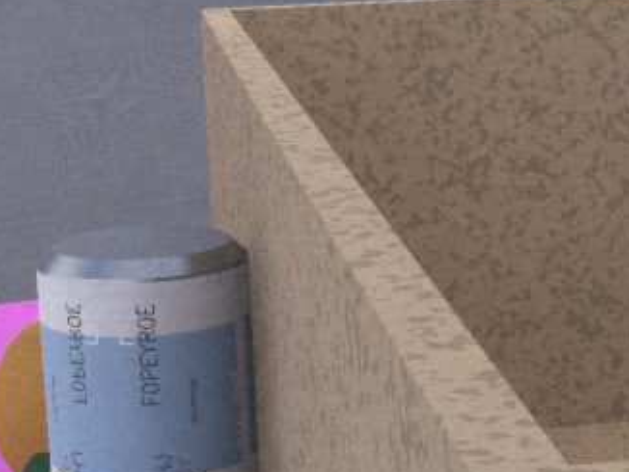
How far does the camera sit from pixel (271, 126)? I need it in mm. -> 470
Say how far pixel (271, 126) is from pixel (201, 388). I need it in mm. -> 81
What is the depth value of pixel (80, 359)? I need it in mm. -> 518
